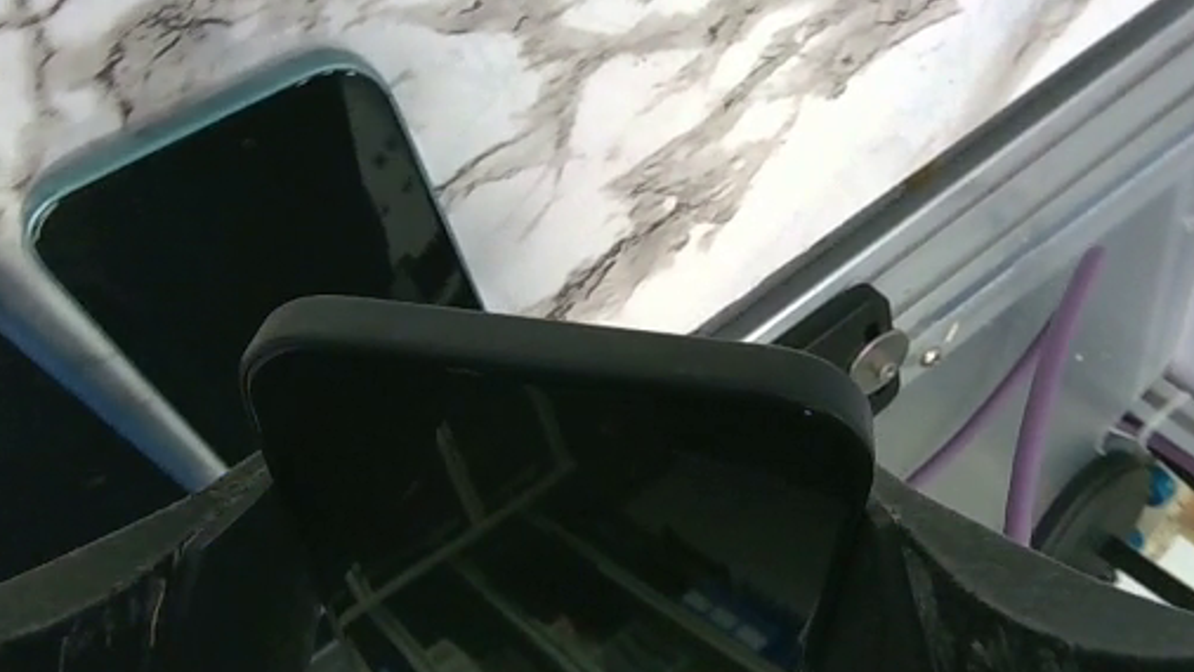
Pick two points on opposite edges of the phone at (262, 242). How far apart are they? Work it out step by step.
Real size: about 6.9 cm
Opposite edges: (111, 339), (411, 148)
Size in the image = sqrt((411 - 111)^2 + (339 - 148)^2) = 356 px
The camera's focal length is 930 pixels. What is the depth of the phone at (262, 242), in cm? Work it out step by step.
Distance = focal length * real size / size in the image = 930 * 6.9 / 356 = 18.0 cm
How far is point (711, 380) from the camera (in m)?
0.096
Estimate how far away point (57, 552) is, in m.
0.202
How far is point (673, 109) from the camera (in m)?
0.232
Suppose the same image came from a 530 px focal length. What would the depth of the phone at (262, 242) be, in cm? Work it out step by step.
Distance = focal length * real size / size in the image = 530 * 6.9 / 356 = 10.3 cm
